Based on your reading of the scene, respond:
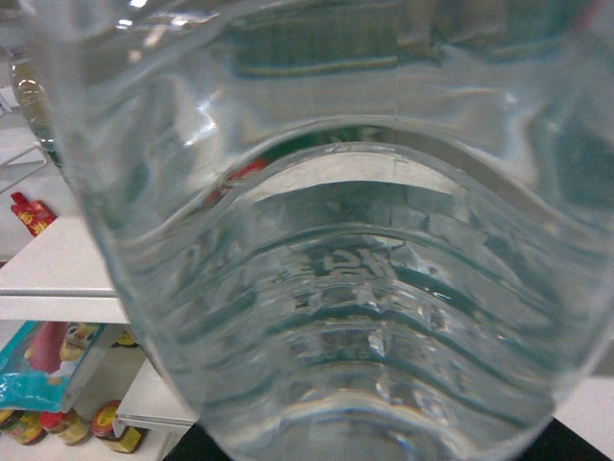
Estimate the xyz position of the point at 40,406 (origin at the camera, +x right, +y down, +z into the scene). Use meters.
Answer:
(-0.400, 0.245, 0.560)

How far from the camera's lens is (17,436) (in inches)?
33.02

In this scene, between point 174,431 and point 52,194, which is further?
point 52,194

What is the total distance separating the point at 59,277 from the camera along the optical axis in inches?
16.34

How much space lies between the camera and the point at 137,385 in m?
0.648

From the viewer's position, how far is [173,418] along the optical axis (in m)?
0.593

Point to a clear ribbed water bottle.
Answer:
(336,289)

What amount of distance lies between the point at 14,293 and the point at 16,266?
4.9cm

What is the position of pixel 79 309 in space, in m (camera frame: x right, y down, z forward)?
(-0.239, 0.072, 0.390)

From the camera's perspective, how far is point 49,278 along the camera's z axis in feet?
1.368

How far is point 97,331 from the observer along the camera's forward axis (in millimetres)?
646

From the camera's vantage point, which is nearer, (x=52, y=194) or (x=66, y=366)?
(x=66, y=366)

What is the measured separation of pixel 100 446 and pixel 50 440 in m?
0.130

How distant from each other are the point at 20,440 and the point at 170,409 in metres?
0.512

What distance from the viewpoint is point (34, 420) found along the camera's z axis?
2.739 ft

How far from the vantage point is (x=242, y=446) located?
7.6cm

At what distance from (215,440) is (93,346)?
0.672 metres
